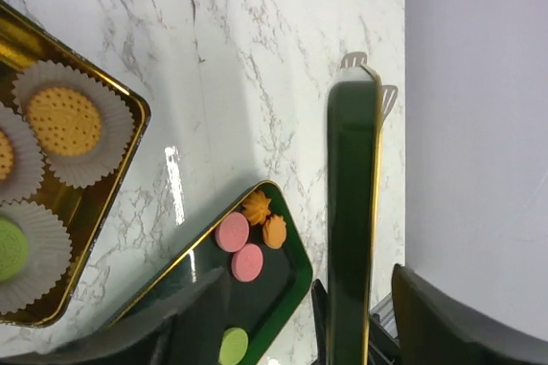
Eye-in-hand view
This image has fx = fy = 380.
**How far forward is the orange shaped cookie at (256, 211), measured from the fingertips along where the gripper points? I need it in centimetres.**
20.8 centimetres

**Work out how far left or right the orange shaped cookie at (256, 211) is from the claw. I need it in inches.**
left: 2.5 inches

